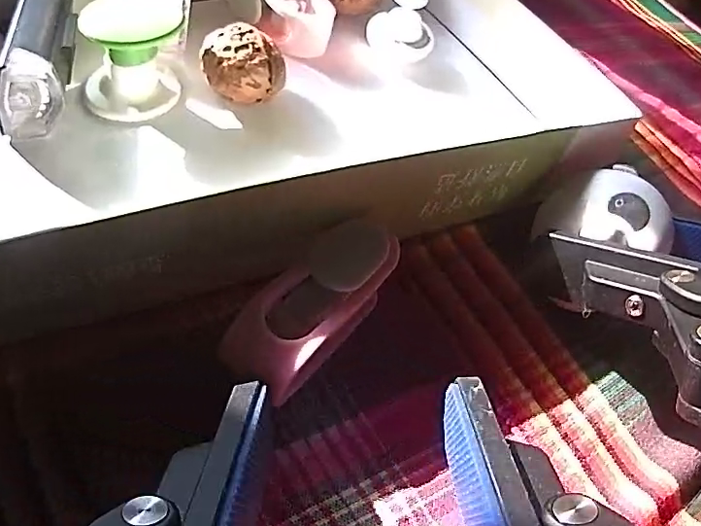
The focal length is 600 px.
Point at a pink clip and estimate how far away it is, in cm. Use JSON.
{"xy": [306, 312], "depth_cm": 12.9}
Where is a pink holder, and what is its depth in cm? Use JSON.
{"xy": [251, 352], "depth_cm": 12.4}
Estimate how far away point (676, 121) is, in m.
0.271
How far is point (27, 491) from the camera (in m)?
0.106
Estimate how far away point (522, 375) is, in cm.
15.4
